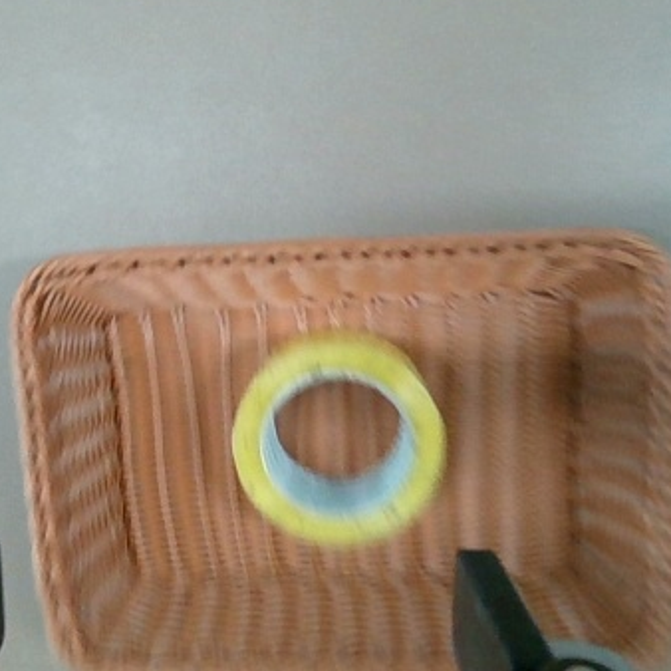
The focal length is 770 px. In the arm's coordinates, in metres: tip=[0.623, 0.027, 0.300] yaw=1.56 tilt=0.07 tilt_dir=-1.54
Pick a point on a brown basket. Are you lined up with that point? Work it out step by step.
Brown basket: at (542, 336)
Where the gripper would land: (292, 374)
Offset right in the image ~ 0.143 m
Offset up in the image ~ 0.012 m
Image right, in the arm's axes = (cos(yaw), sin(yaw)) = (cos(1.56), sin(1.56)) = (0.011, 1.000)
Image up, in the arm's axes = (-sin(yaw), cos(yaw)) = (-1.000, 0.011)
Move = offset right * image right + offset up * image up = 0.143 * (0.011, 1.000) + 0.012 * (-1.000, 0.011) = (-0.010, 0.143) m
New position = tip + move = (0.623, 0.027) + (-0.010, 0.143) = (0.613, 0.170) m
Distance to move = sqrt((-0.010)**2 + 0.143**2) = 0.143 m
Lined up (within 0.02 m)? 0.143 >= 0.02, so no
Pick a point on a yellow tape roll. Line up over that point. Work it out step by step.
Yellow tape roll: at (340, 511)
Where the gripper would land: (292, 374)
Offset right in the image ~ 0.025 m
Offset up in the image ~ -0.079 m
Image right, in the arm's axes = (cos(yaw), sin(yaw)) = (cos(1.56), sin(1.56)) = (0.011, 1.000)
Image up, in the arm's axes = (-sin(yaw), cos(yaw)) = (-1.000, 0.011)
Move = offset right * image right + offset up * image up = 0.025 * (0.011, 1.000) + (-0.079) * (-1.000, 0.011) = (0.079, 0.024) m
New position = tip + move = (0.623, 0.027) + (0.079, 0.024) = (0.702, 0.051) m
Distance to move = sqrt(0.079**2 + 0.024**2) = 0.083 m
Lined up already (within 0.02 m)? 0.083 >= 0.02, so no
